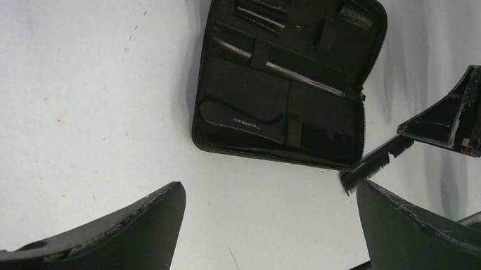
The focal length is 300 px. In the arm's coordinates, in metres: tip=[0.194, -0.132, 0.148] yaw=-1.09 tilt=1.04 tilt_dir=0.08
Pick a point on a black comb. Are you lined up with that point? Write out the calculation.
Black comb: at (377, 159)
Spot straight below the gripper: (182, 177)
Gap right in the image ≈ 0.263 m
Gap up in the image ≈ 0.016 m
Image right, in the arm's axes = (cos(yaw), sin(yaw)) = (cos(-1.09), sin(-1.09)) = (0.462, -0.887)
Image up, in the arm's axes = (-sin(yaw), cos(yaw)) = (0.887, 0.462)
Move = gap right × image right + gap up × image up = 0.263 × (0.462, -0.887) + 0.016 × (0.887, 0.462) = (0.136, -0.226) m
New position = tip + move = (0.194, -0.132) + (0.136, -0.226) = (0.330, -0.358) m
Distance to move = √(0.136² + (-0.226)²) = 0.264 m
Lined up (within 0.02 m)? 0.264 ≥ 0.02, so no
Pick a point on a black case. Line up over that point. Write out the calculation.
Black case: at (296, 31)
Spot straight below the gripper: (182, 177)
Gap right in the image ≈ 0.115 m
Gap up in the image ≈ 0.153 m
Image right, in the arm's axes = (cos(yaw), sin(yaw)) = (cos(-1.09), sin(-1.09)) = (0.462, -0.887)
Image up, in the arm's axes = (-sin(yaw), cos(yaw)) = (0.887, 0.462)
Move = gap right × image right + gap up × image up = 0.115 × (0.462, -0.887) + 0.153 × (0.887, 0.462) = (0.189, -0.031) m
New position = tip + move = (0.194, -0.132) + (0.189, -0.031) = (0.383, -0.163) m
Distance to move = √(0.189² + (-0.031)²) = 0.192 m
Lined up before the move (within 0.02 m)? 0.192 ≥ 0.02, so no
